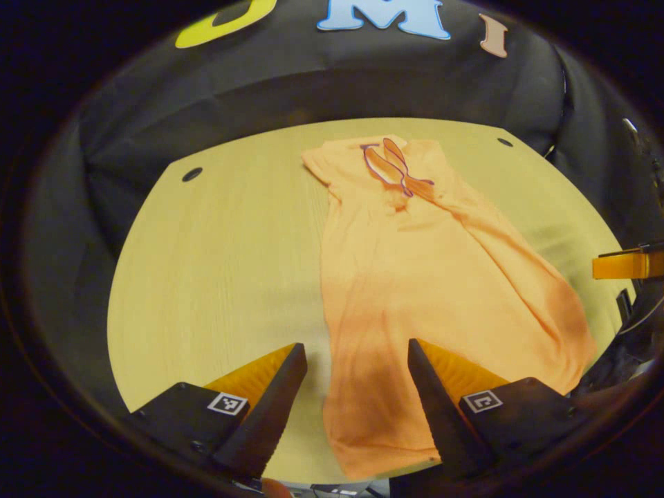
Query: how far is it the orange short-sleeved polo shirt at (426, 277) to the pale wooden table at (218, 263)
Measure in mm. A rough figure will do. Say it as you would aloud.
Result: two hundred fifty-eight millimetres
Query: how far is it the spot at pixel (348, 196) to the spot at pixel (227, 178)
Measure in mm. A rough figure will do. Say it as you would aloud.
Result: two hundred eighty-five millimetres
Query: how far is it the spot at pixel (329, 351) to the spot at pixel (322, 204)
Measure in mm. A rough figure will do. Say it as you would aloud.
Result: two hundred twenty-one millimetres
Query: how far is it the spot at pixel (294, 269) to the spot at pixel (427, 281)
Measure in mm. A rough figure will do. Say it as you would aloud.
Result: one hundred forty-eight millimetres
